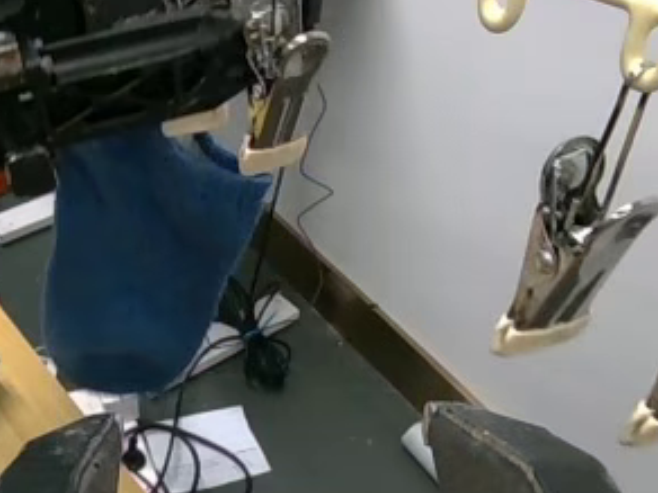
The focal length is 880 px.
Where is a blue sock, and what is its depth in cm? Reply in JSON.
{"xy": [158, 212], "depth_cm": 31.1}
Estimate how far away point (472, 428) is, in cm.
9.2
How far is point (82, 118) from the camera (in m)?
0.235
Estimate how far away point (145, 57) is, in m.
0.232
